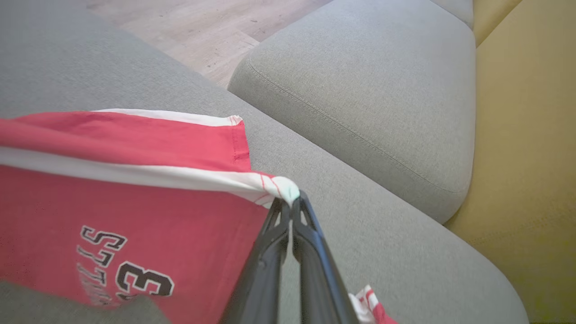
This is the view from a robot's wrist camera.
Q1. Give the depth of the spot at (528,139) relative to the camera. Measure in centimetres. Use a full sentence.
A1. The z-distance from the camera to the spot at (528,139) is 40 cm.

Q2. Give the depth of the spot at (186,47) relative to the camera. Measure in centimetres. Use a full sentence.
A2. The z-distance from the camera to the spot at (186,47) is 98 cm.

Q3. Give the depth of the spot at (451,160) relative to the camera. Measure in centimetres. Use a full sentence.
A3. The z-distance from the camera to the spot at (451,160) is 46 cm.

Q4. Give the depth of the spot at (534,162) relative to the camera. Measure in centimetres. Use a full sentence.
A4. The z-distance from the camera to the spot at (534,162) is 36 cm.

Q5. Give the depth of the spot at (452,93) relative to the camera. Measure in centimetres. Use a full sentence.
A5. The z-distance from the camera to the spot at (452,93) is 60 cm.

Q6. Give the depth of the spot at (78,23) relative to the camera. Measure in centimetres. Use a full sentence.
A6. The z-distance from the camera to the spot at (78,23) is 35 cm.

